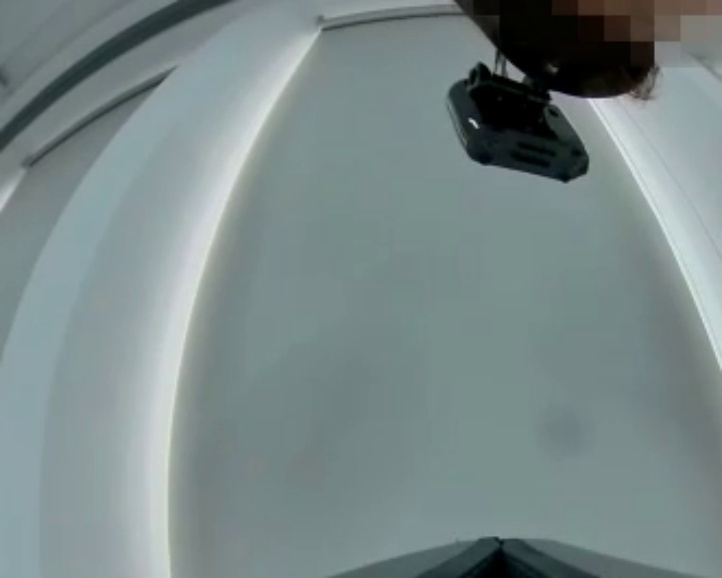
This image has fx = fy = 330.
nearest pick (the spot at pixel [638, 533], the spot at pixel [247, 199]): the spot at pixel [638, 533]
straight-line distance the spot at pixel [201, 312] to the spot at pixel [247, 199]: 23.2 cm
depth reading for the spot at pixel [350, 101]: 78.7 cm
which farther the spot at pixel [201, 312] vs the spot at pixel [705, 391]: the spot at pixel [201, 312]
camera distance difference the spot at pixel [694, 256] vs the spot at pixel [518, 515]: 6.6 cm
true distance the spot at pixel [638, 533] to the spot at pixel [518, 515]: 13.7 cm
